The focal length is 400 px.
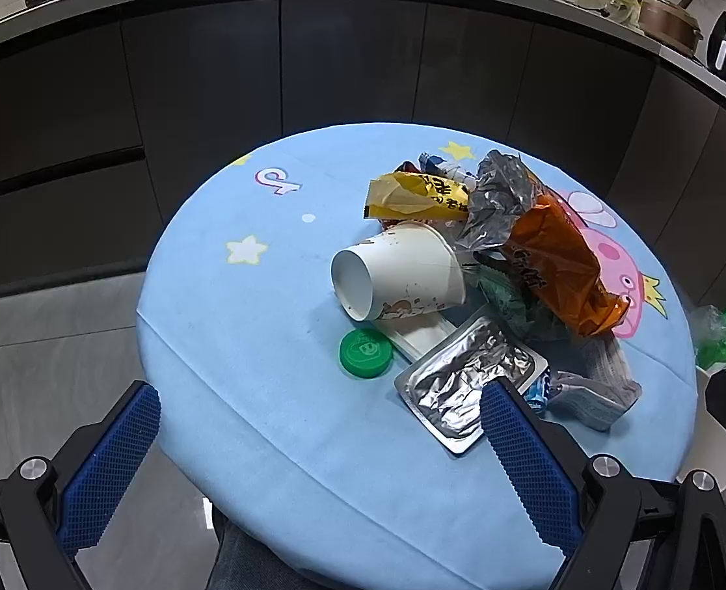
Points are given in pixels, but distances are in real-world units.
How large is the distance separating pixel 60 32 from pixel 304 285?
784 mm

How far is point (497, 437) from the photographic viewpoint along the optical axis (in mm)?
104

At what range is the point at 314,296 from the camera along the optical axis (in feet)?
1.031

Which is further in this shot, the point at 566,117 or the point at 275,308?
the point at 566,117

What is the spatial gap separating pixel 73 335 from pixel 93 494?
1.091 metres

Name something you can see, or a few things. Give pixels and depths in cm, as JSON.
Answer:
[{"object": "round table", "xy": [229, 424], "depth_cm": 23.2}, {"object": "yellow packet", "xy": [415, 196], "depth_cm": 30.3}, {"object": "silvery bag", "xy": [499, 200], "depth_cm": 25.7}]

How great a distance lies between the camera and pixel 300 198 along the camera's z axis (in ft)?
1.316

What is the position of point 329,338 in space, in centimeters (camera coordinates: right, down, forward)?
(-2.4, 3.2, 29.0)

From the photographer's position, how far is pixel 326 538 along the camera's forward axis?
0.634 feet

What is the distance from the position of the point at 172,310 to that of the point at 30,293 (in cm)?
109.9

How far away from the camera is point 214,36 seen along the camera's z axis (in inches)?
25.76

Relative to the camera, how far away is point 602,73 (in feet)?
3.266

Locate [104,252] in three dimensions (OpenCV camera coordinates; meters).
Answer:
(-0.715, -0.112, 0.941)

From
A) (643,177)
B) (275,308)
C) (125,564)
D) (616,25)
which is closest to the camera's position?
(275,308)

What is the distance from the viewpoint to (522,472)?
0.087 metres

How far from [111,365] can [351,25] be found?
0.986m

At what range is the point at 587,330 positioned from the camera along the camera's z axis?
25.0 cm

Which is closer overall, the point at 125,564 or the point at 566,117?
the point at 125,564
